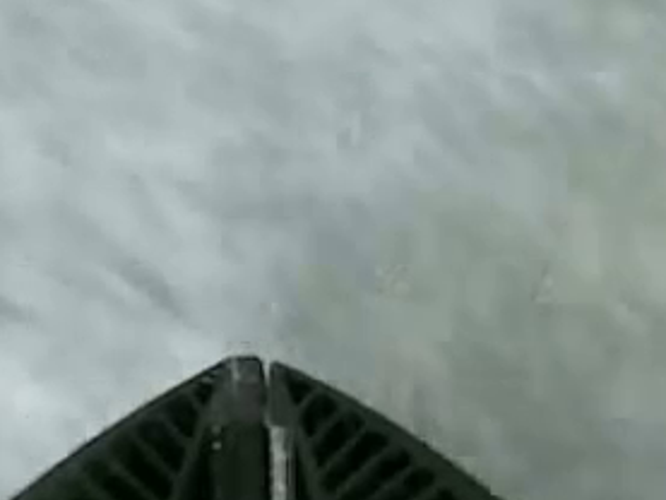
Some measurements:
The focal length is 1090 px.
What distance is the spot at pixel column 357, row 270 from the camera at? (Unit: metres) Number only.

0.135

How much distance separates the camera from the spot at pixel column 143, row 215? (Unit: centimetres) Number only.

13.0

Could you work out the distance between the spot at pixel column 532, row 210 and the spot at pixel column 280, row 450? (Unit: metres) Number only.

0.045

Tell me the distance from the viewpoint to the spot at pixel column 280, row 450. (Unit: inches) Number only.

4.6

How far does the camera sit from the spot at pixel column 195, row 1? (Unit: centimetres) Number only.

12.4

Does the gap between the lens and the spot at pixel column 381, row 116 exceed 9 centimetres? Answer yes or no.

yes

